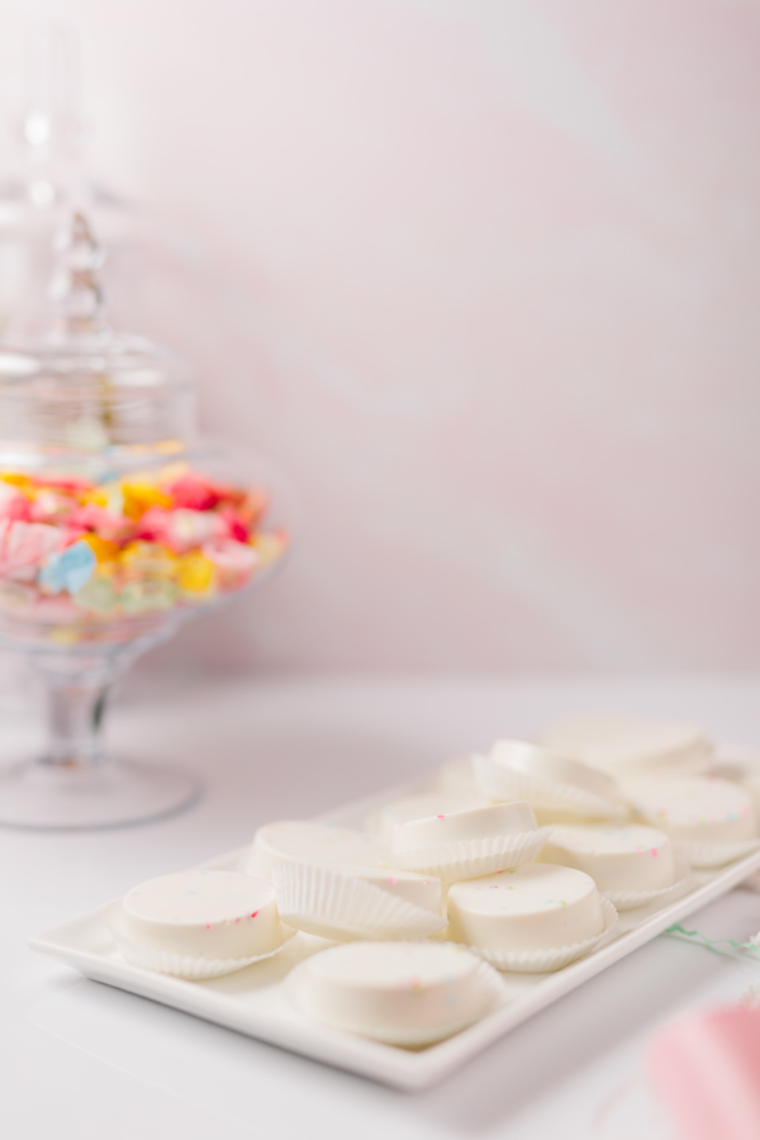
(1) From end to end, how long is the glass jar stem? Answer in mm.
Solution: 42 mm.
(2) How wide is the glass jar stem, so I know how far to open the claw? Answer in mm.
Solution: 22 mm.
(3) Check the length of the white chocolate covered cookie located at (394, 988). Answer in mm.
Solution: 51 mm.
